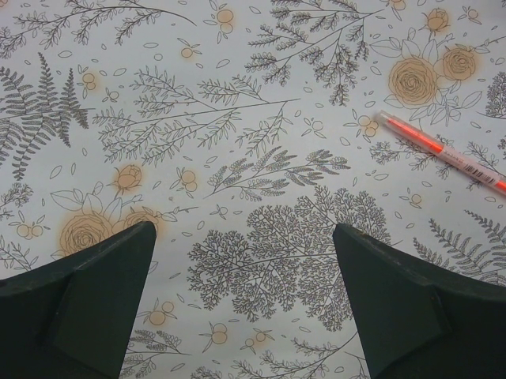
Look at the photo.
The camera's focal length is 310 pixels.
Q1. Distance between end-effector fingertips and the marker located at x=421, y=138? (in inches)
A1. Estimated at 6.6 inches.

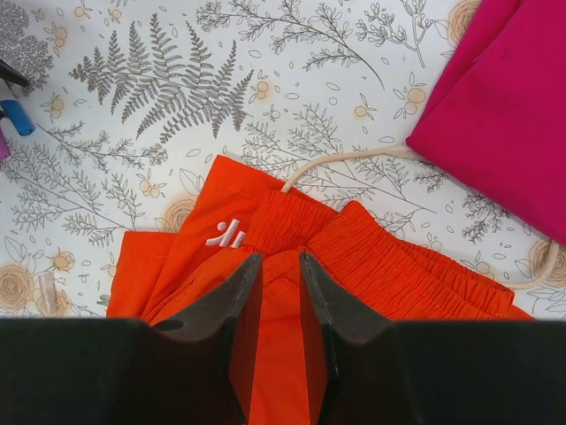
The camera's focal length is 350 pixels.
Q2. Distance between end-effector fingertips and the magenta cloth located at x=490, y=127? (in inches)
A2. Estimated at 7.1 inches.

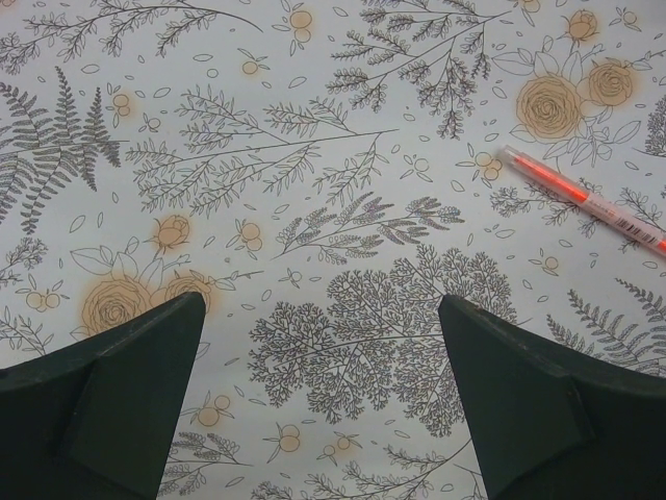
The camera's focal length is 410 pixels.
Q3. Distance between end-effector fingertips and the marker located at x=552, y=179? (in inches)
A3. Estimated at 6.5 inches.

